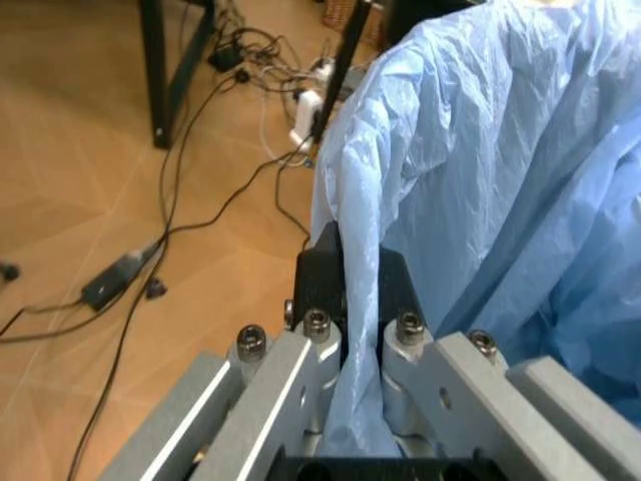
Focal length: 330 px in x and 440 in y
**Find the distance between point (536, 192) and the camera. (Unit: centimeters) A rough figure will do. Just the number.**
15

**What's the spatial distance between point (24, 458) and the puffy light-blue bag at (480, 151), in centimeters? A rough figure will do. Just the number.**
89

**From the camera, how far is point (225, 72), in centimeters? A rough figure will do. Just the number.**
147

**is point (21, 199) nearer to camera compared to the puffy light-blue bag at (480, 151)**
No

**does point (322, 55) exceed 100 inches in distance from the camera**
No

